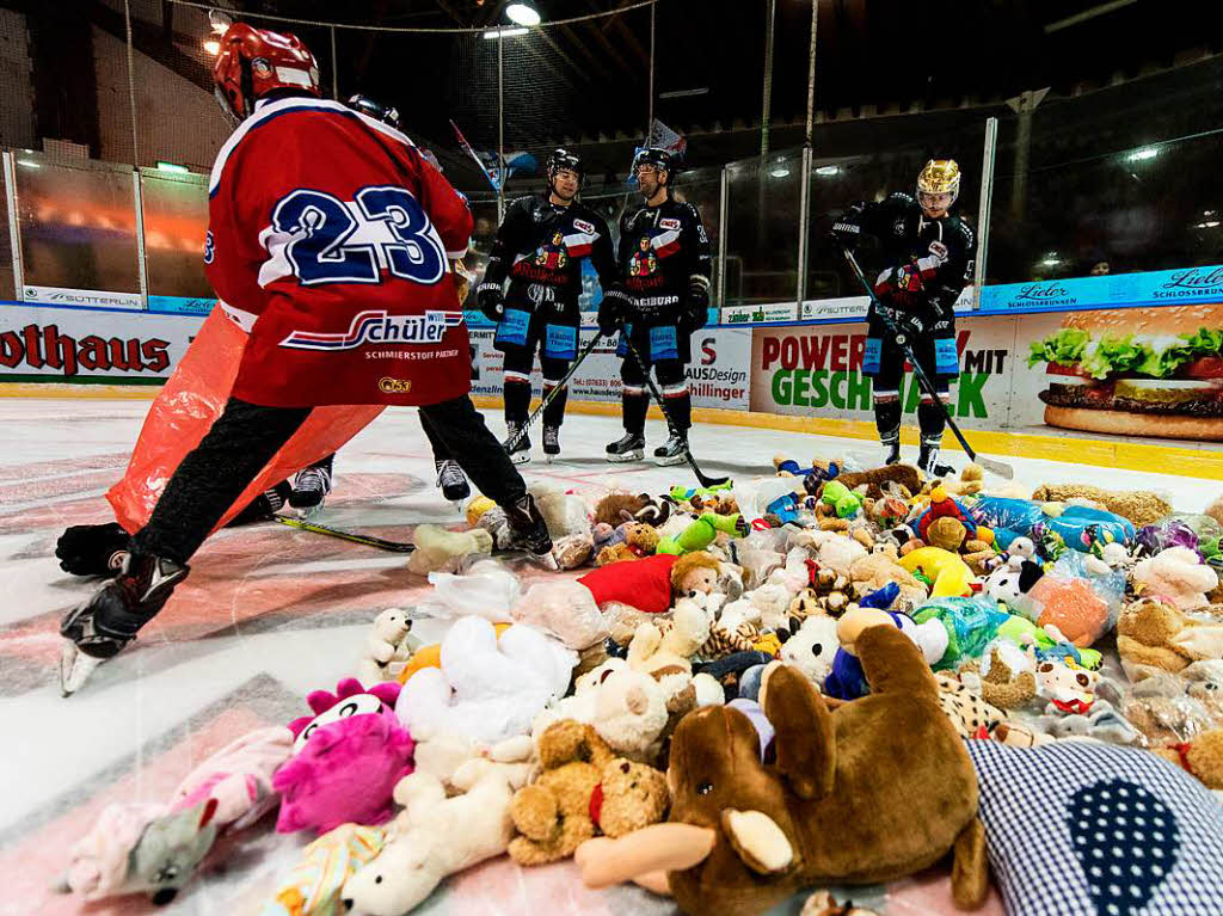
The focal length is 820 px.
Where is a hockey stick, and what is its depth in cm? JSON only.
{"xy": [923, 376], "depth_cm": 437.2}
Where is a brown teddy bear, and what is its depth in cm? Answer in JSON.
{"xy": [581, 795], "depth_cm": 112.0}
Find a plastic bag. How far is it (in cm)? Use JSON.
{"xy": [197, 417], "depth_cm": 209.5}
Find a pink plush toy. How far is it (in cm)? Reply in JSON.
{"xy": [344, 760], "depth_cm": 116.7}
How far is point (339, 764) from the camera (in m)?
1.161
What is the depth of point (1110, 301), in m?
6.032
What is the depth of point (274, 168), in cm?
169.7
